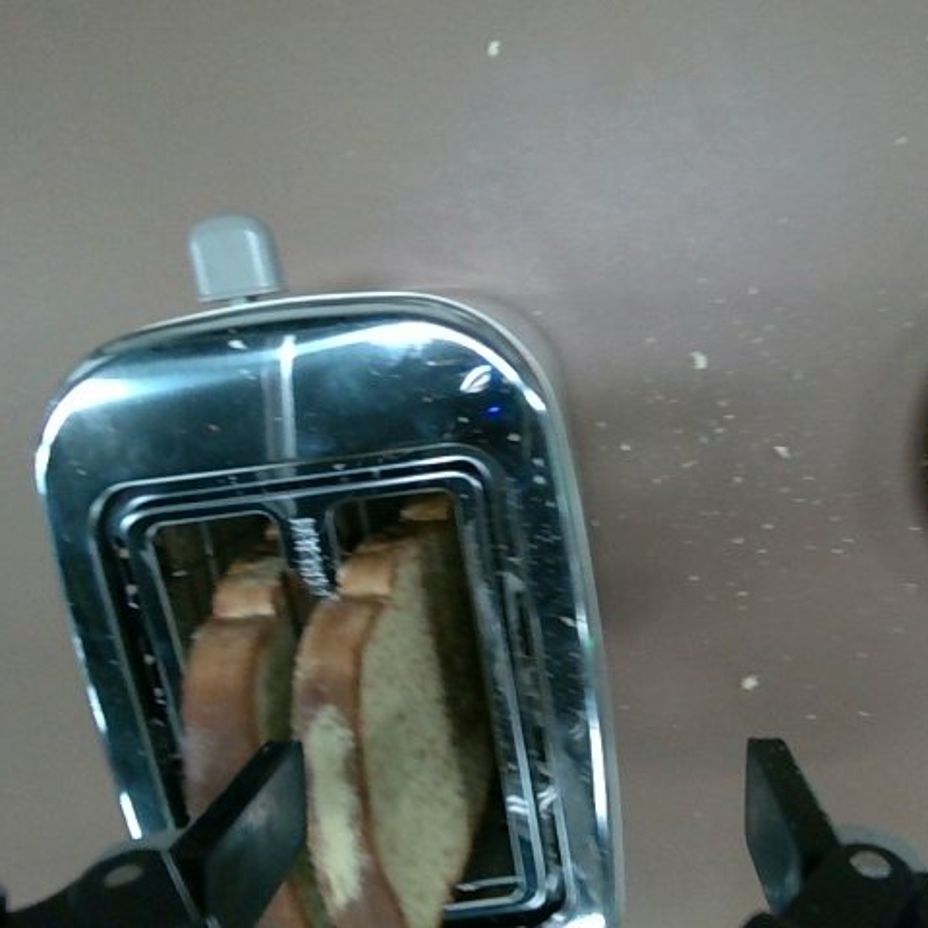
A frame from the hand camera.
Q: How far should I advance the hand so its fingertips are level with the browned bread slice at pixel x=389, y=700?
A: 3.8 centimeters.
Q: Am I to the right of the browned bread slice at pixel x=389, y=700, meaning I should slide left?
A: Yes.
